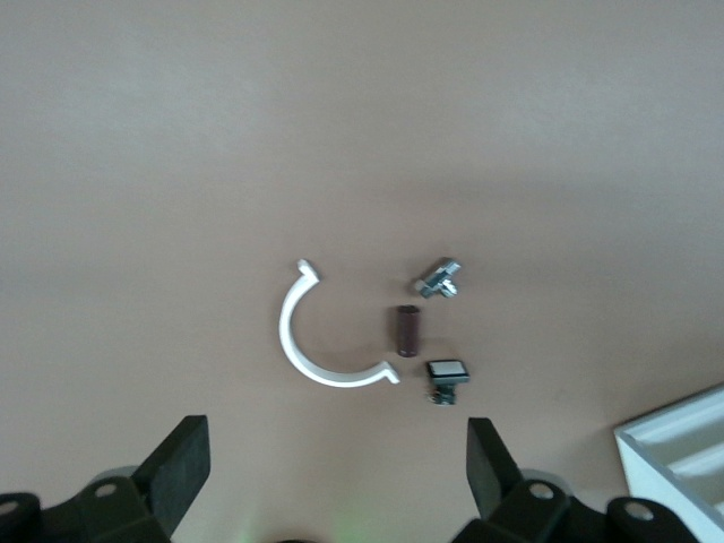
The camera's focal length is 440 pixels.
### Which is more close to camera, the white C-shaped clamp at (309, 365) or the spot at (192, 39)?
I'd say the spot at (192, 39).

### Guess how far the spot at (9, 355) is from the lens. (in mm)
About 538 millimetres from the camera.

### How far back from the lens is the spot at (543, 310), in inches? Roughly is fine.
About 23 inches from the camera.

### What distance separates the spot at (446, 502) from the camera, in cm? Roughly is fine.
I'd say 67 centimetres.

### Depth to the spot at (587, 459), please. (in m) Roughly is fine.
0.67 metres.

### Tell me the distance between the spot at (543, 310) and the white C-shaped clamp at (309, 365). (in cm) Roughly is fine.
About 32 centimetres.

